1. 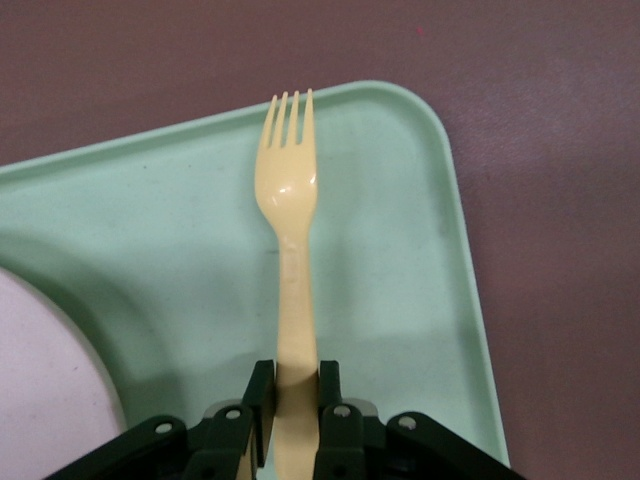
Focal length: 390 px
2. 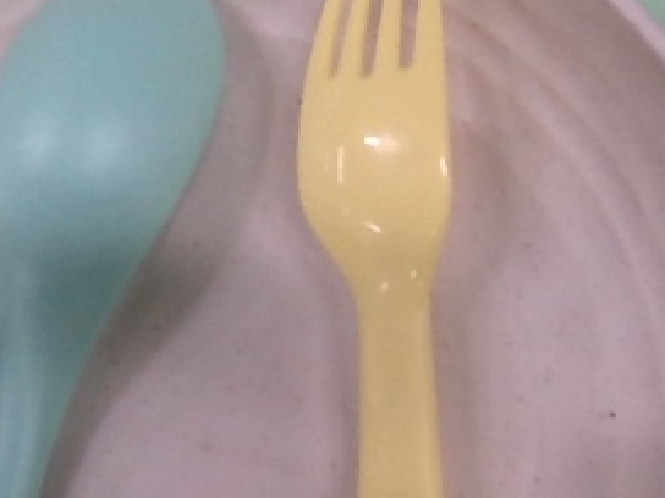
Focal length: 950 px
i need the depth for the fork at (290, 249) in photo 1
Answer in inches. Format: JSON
{"value_in": 6.0}

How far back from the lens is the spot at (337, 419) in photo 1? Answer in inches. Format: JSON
{"value_in": 4.5}

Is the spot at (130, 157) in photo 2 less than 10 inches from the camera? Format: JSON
{"value": true}

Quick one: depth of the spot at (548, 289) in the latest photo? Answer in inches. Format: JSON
{"value_in": 6.1}

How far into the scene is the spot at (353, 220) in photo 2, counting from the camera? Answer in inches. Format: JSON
{"value_in": 5.9}

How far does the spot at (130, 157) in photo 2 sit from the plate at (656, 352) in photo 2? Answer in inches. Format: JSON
{"value_in": 3.5}

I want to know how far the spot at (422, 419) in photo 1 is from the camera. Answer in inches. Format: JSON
{"value_in": 4.3}

